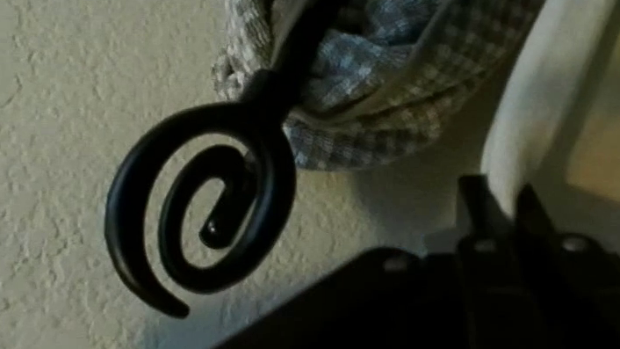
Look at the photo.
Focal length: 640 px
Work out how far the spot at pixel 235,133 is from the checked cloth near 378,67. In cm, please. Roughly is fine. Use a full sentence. Between the spot at pixel 235,133 and the checked cloth near 378,67, the distance is 5 cm.
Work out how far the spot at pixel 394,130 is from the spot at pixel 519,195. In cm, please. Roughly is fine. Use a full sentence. Between the spot at pixel 394,130 and the spot at pixel 519,195, the distance is 10 cm.
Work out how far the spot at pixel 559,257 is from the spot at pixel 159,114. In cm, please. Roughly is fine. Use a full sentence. Between the spot at pixel 559,257 and the spot at pixel 159,114, the distance is 22 cm.
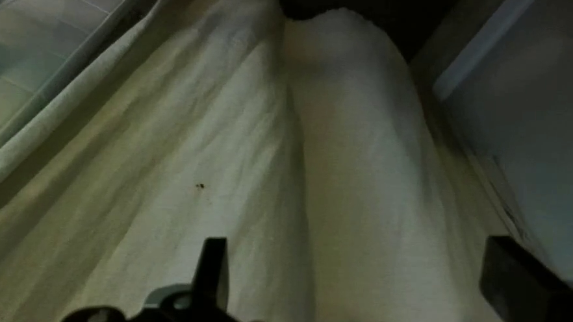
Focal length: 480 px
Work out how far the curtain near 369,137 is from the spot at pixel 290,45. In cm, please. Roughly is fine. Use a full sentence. Between the curtain near 369,137 and the spot at pixel 290,45, the distance is 44 cm.
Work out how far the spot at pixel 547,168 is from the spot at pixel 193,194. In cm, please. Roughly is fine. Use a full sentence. Between the spot at pixel 547,168 and the spot at pixel 193,194, the distance is 75 cm.
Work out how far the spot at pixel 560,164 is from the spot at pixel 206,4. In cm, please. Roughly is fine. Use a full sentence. Between the spot at pixel 560,164 and the spot at pixel 206,4, the distance is 71 cm.
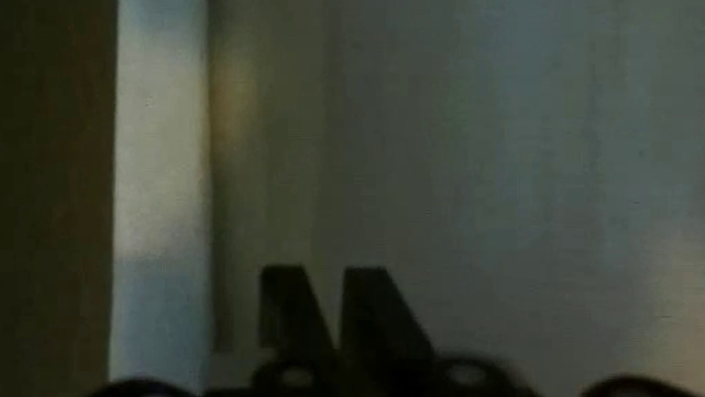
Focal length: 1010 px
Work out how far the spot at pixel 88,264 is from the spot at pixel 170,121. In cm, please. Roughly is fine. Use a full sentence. Between the spot at pixel 88,264 and the spot at pixel 170,121, the distance is 24 cm.
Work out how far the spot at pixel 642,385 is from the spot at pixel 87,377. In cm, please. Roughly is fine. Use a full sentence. Between the spot at pixel 642,385 and the spot at pixel 87,377, the distance is 30 cm.
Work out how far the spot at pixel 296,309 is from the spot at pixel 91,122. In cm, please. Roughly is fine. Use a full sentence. Between the spot at pixel 296,309 and the spot at pixel 91,122, the distance is 29 cm.
